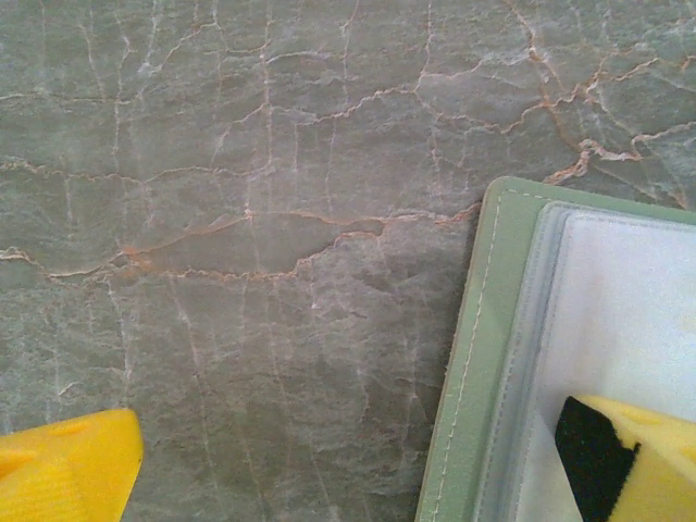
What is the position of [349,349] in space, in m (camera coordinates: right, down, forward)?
(0.002, 0.023, 0.111)

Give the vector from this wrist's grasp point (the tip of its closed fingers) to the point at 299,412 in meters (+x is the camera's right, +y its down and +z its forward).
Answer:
(-0.012, 0.005, 0.018)

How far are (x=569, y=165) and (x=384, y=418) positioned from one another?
7.9 cm

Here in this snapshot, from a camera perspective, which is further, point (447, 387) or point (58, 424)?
point (447, 387)

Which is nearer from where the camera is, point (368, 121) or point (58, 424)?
point (58, 424)

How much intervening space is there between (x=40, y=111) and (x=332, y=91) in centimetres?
9.0

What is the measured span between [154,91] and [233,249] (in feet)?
0.174

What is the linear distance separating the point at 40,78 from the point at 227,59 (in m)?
0.060

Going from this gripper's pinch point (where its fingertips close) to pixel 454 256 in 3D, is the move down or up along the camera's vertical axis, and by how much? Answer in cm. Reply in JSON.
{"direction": "up", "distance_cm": 3.6}

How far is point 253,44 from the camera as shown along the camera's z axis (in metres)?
0.121

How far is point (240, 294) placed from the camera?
11.6cm

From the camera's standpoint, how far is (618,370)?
97mm

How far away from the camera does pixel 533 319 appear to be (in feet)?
0.333

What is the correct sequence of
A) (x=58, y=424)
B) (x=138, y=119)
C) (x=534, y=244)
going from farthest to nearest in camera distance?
(x=138, y=119)
(x=534, y=244)
(x=58, y=424)

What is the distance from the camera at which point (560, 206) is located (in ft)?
0.338

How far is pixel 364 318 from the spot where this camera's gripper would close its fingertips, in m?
0.027

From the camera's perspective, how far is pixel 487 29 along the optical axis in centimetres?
11.2

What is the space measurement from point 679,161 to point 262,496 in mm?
134

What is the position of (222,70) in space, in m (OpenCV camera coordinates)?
(-0.034, -0.055, 0.122)

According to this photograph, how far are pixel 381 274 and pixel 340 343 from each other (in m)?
0.021

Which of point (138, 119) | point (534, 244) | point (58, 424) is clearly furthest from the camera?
point (138, 119)

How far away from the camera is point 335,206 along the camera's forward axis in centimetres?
11.4

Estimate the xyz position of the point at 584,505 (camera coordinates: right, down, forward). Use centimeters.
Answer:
(4.9, 4.9, 8.5)

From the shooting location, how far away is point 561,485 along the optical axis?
98 millimetres

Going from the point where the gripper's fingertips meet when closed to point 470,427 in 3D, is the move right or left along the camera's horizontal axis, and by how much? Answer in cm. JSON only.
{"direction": "right", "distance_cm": 3.0}

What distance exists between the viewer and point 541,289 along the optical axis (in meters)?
0.101
